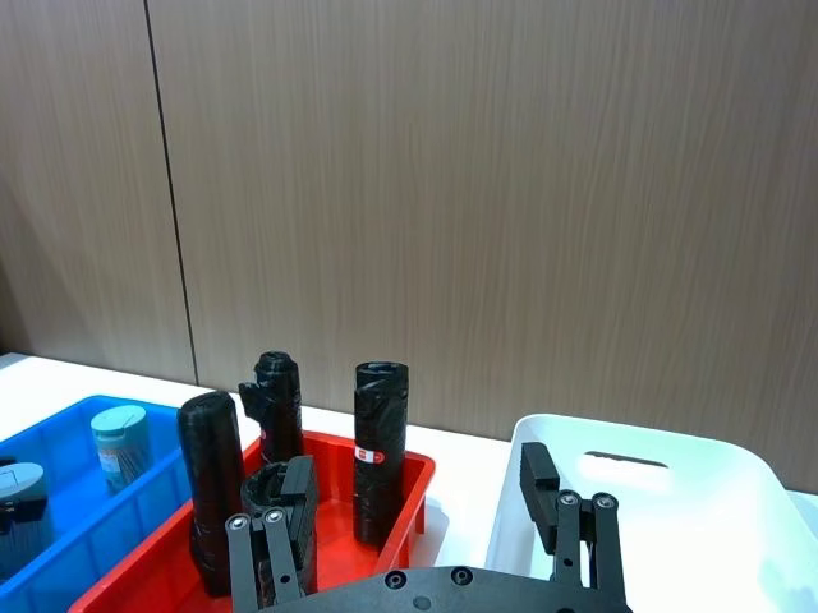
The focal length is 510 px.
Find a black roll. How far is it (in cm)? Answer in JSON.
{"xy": [381, 382], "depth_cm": 41.3}
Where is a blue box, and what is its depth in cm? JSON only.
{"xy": [100, 524], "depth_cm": 38.5}
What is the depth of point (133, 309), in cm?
73.3
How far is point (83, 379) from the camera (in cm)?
75.3
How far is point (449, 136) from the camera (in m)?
0.533
